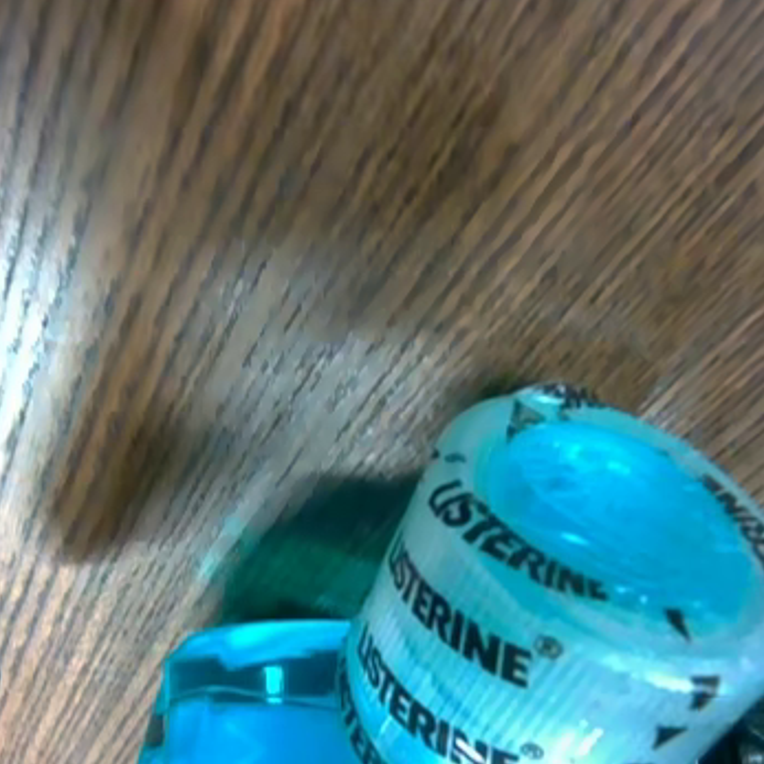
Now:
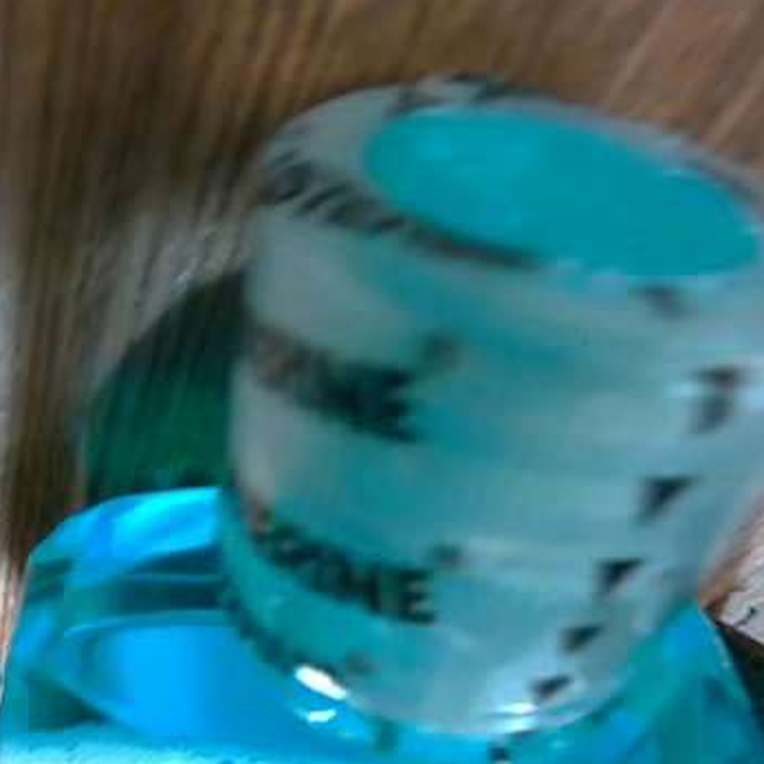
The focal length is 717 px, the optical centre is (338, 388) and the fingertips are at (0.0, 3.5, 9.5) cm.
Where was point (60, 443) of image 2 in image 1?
[185, 566]
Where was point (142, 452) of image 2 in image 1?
[250, 578]
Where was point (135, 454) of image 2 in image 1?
[244, 579]
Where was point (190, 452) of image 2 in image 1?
[290, 582]
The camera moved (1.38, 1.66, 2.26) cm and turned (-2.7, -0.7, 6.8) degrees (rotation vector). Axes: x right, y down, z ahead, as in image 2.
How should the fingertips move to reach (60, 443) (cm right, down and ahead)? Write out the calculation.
In image 1: (185, 566)
Lens distortion: small
With the camera's turn undone = (185, 566) rotated by (2.7, 0.7, -6.8) degrees = (216, 546)
Parallax in x = 216 - 60 = 156 px
Pixels from centre = 216 - 338 = -122 px
Depth = (focal length * move right - pixels from centre * move ahead) / parallax = (717 * 1.38 - (-122) * 2.26) / 156 = (989.46 - (-275.72)) / 156 = 1265.18 / 156 = 8.1 cm
Right of the camera = (x - centre x) * depth / focal length = (60 - 338) * 8.1 / 717 = -3.1 cm
Down from the camera = (y - centre y) * depth / focal length = (443 - 388) * 8.1 / 717 = 0.6 cm
From the fingertips = (right, down, depth) - fingertips = (-3.1, 0.6, 8.1) - (0.0, 3.5, 9.5) = (-3.1, -2.9, -1.4) cm
Between the fingers? no
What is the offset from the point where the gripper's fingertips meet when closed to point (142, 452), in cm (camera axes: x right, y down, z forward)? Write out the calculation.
In image 1: (250, 578)
Lens distortion: small
With the camera's turn undone = (250, 578) rotated by (2.7, 0.7, -6.8) degrees = (281, 551)
Parallax in x = 281 - 142 = 139 px
Pixels from centre = 281 - 338 = -57 px
Depth = (focal length * move right - pixels from centre * move ahead) / parallax = (717 * 1.38 - (-57) * 2.26) / 139 = (989.46 - (-128.82)) / 139 = 1118.28 / 139 = 8.0 cm
Right of the camera = (x - centre x) * depth / focal length = (142 - 338) * 8.0 / 717 = -2.2 cm
Down from the camera = (y - centre y) * depth / focal length = (452 - 388) * 8.0 / 717 = 0.7 cm
From the fingertips = (right, down, depth) - fingertips = (-2.2, 0.7, 8.0) - (0.0, 3.5, 9.5) = (-2.2, -2.8, -1.5) cm
Between the fingers? no
